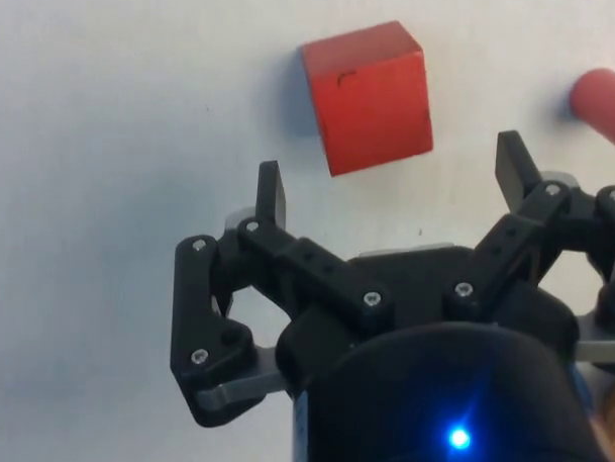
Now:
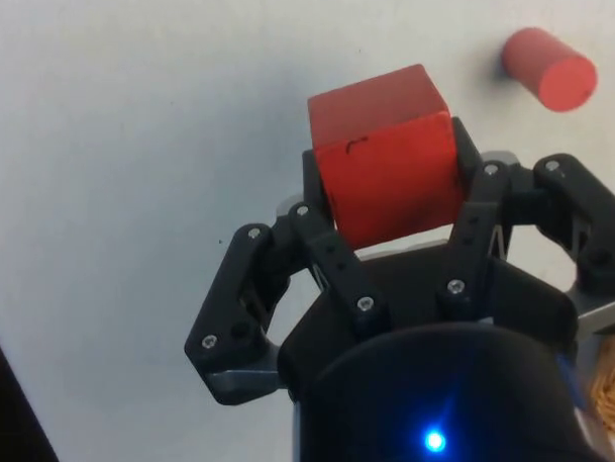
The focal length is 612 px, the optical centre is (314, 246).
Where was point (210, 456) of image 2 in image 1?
out of view
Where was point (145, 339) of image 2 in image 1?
[129, 368]
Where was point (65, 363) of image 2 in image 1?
[28, 391]
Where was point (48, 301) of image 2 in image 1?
[20, 321]
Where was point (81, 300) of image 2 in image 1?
[60, 322]
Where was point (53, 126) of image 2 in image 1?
[59, 121]
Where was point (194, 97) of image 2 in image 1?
[233, 104]
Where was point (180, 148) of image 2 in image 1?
[207, 159]
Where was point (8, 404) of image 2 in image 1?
out of view
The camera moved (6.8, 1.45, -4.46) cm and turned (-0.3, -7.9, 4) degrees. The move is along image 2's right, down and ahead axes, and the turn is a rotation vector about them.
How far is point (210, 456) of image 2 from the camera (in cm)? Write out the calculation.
Same point in image 1: out of view, so can't triangulate
Depth ≈ 53.7 cm
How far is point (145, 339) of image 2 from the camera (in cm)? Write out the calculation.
Same point in image 1: (129, 368)
Lens distortion: small
With the camera's turn undone = (129, 368) rotated by (0.3, 7.9, -4) degrees = (226, 370)
Parallax in x = 226 − 145 = 81 px
Pixels from centre = 226 − 314 = -88 px
Depth = (focal length × move right − pixels from centre × move ahead) ÷ parallax = (612 × 6.8 − (-88) × (-4.46)) ÷ 81 = (4161.6 − 392.48) ÷ 81 = 3769.12 ÷ 81 = 46.5 cm
